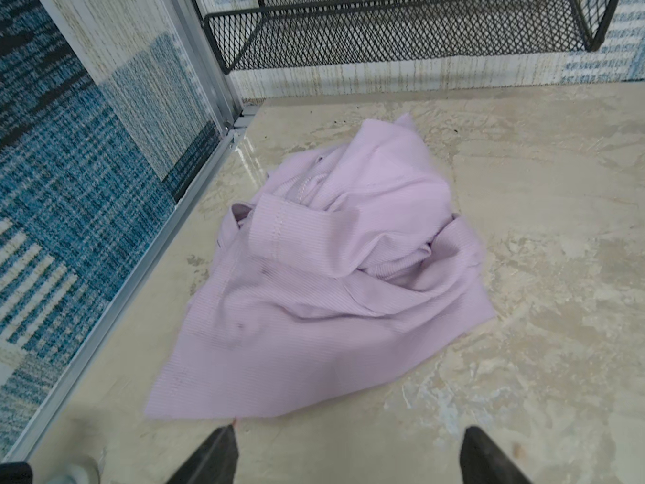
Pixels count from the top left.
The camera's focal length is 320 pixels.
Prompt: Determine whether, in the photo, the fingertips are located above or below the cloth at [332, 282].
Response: below

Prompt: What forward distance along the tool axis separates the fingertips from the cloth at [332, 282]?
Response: 11.3 cm

